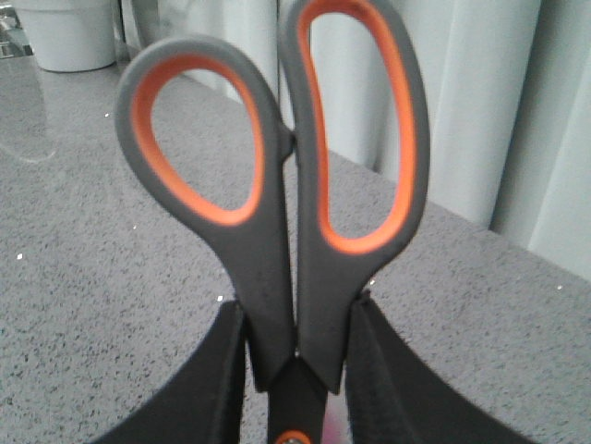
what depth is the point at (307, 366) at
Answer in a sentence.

From where the picture was taken, the point at (307, 366) is about 11.3 centimeters away.

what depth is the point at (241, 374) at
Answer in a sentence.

From where the picture was taken, the point at (241, 374) is about 9.2 centimeters away.

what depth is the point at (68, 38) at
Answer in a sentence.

From where the picture was taken, the point at (68, 38) is about 80.5 centimeters away.

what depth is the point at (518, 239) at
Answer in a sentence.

From where the picture was taken, the point at (518, 239) is about 42.8 centimeters away.

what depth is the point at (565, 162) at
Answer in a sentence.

From where the picture was taken, the point at (565, 162) is about 36.1 centimeters away.

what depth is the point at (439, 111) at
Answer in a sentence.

From where the picture was taken, the point at (439, 111) is about 43.1 centimeters away.

